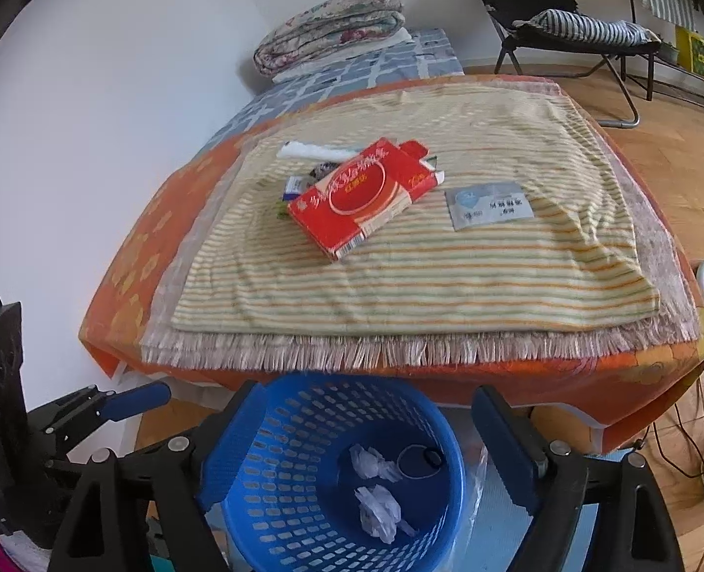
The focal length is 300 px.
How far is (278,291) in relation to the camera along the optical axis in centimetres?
29.7

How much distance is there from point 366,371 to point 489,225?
0.17m

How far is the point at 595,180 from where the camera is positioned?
239 millimetres

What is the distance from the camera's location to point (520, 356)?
0.19 m

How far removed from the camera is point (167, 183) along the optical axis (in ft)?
2.79

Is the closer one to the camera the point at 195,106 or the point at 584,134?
the point at 584,134

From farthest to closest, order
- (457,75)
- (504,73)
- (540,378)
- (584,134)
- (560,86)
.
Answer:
(504,73)
(560,86)
(457,75)
(584,134)
(540,378)

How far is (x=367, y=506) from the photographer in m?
0.34

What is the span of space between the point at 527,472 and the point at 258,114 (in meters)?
1.16

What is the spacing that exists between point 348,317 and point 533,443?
7.47 inches

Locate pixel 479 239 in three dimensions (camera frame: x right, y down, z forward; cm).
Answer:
(11.1, -4.2, 24.6)

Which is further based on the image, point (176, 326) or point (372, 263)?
point (176, 326)

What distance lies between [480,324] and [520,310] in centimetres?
3.4

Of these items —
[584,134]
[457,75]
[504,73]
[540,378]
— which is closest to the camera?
[540,378]

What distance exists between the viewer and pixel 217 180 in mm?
587

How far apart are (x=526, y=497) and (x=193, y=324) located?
1.162 ft

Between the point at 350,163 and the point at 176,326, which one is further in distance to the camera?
the point at 176,326

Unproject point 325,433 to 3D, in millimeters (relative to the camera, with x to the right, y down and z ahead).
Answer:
(-41, 216, 407)

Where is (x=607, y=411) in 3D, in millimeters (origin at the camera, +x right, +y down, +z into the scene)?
(292, 141, 230)

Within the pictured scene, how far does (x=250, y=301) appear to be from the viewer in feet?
0.99

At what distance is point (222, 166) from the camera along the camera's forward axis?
634mm

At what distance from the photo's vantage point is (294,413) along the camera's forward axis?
34.3cm

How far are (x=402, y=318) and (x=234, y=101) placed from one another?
147.1 cm
